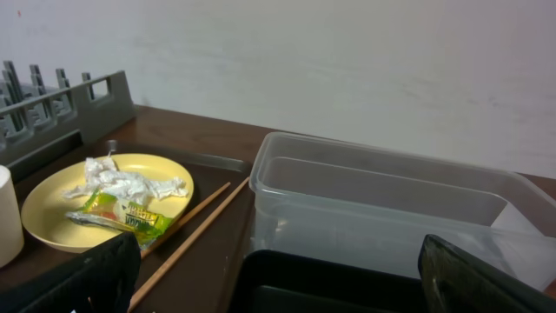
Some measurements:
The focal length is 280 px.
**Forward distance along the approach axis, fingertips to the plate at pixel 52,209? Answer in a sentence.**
I'd say 20.1 centimeters.

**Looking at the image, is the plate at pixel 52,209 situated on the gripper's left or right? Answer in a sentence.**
I'd say left.

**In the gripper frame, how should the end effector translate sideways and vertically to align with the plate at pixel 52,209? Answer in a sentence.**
It's 26.6 centimeters left and 12.5 centimeters down in the gripper's frame.

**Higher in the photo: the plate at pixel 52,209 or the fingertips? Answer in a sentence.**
The plate at pixel 52,209 is higher in the photo.

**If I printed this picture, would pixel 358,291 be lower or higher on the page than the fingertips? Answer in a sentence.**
In the picture, pixel 358,291 appears lower than the fingertips.

